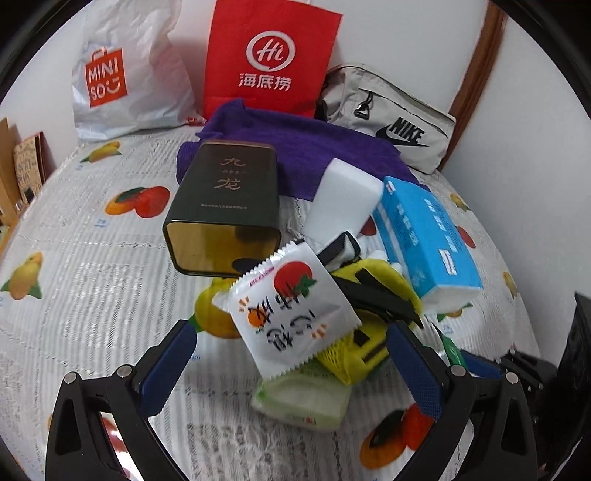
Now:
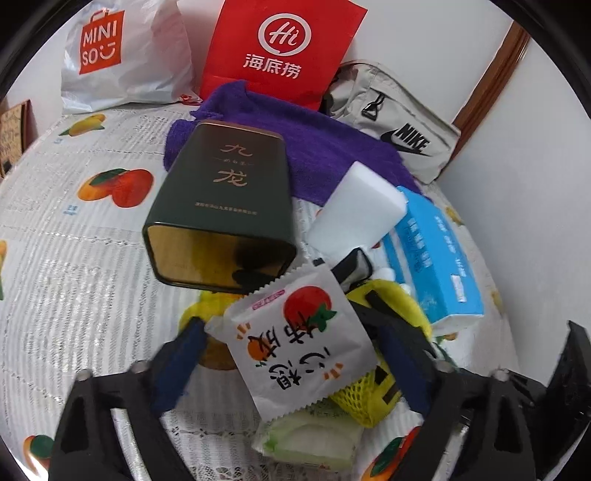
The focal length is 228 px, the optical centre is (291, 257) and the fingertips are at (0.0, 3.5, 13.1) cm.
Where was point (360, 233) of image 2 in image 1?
[345, 220]
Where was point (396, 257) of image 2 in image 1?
[390, 240]
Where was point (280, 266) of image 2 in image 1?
[272, 249]
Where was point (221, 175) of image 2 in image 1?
[220, 183]
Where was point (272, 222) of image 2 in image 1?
[260, 213]
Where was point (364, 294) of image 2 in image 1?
[354, 272]
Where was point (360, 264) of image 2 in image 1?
[348, 245]
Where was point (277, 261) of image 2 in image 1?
[270, 246]
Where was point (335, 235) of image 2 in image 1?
[325, 224]
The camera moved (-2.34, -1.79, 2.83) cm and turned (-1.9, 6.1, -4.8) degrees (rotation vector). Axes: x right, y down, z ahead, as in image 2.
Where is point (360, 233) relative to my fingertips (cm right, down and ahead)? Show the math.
Same point in image 1: (345, 220)
Lens distortion: small
Corrected for the turn = (345, 220) rotated by (1.9, -6.1, 4.8) degrees = (323, 217)
Shift in x = 323 − 360 = -37 px
Pixels from centre = 323 − 291 = 32 px
Depth = (focal length × move right − pixels from centre × move ahead) ÷ shift = (228 × (-2.34) − 32 × 2.83) ÷ (-37) = (-533.52 − 90.56) ÷ (-37) = -624.08 ÷ (-37) = 16.9 cm
Right of the camera ≈ 5.3 cm
Down from the camera ≈ -1.8 cm
Offset = (right, down, depth) − fingertips = (5.3, -1.8, 16.9) − (0.0, 3.5, 13.1) = (5.3, -5.3, 3.8) cm
If I closed now, would that point be between the fingertips? no
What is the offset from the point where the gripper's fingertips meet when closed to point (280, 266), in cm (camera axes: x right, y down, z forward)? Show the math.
Same point in image 1: (272, 249)
Lens distortion: small
Corrected for the turn = (272, 249) rotated by (1.9, -6.1, 4.8) degrees = (248, 239)
Shift in x = 248 − 280 = -32 px
Pixels from centre = 248 − 291 = -43 px
Depth = (focal length × move right − pixels from centre × move ahead) ÷ shift = (228 × (-2.34) − (-43) × 2.83) ÷ (-32) = (-533.52 − (-121.69)) ÷ (-32) = -411.83 ÷ (-32) = 12.9 cm
Right of the camera = (x − centre x) × depth ÷ focal length = (280 − 291) × 12.9 ÷ 228 = -0.6 cm
Down from the camera = (y − centre y) × depth ÷ focal length = (266 − 257) × 12.9 ÷ 228 = 0.5 cm
Offset = (right, down, depth) − fingertips = (-0.6, 0.5, 12.9) − (0.0, 3.5, 13.1) = (-0.6, -3.0, -0.2) cm
If I closed now, would that point be between the fingertips? no
